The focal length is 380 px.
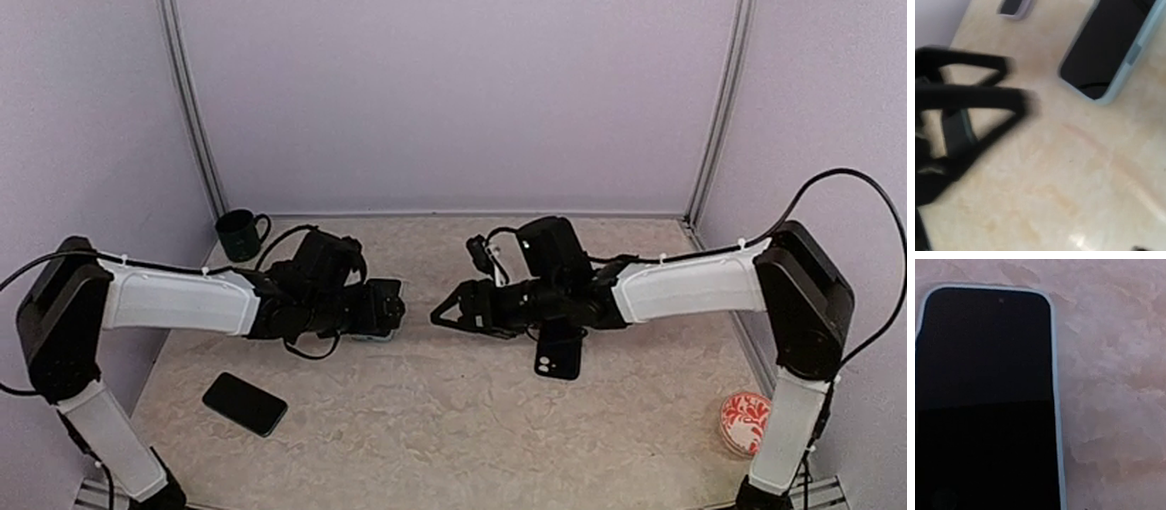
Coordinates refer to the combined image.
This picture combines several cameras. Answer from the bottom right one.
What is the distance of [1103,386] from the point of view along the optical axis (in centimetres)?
21.1

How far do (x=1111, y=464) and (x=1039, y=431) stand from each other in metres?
0.044

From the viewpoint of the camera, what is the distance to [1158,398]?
0.704ft

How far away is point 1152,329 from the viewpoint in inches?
9.26

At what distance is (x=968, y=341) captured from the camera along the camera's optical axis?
193mm

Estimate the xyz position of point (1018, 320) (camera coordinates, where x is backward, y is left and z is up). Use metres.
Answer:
(-0.204, 0.012, 0.035)

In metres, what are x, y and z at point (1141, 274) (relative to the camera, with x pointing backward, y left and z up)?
(-0.254, -0.069, 0.080)

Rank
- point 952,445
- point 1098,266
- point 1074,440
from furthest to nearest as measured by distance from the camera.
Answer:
point 1098,266 → point 1074,440 → point 952,445

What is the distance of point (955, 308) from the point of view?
0.657 feet

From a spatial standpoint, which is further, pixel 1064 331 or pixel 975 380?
pixel 1064 331

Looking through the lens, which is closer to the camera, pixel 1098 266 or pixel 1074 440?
pixel 1074 440

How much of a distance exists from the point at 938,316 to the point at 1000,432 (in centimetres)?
7.2

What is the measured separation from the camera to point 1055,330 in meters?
0.220

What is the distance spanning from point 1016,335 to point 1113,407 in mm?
66

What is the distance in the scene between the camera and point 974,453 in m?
0.171

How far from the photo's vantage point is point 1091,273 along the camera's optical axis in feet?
0.801

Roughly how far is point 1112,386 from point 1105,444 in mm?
35
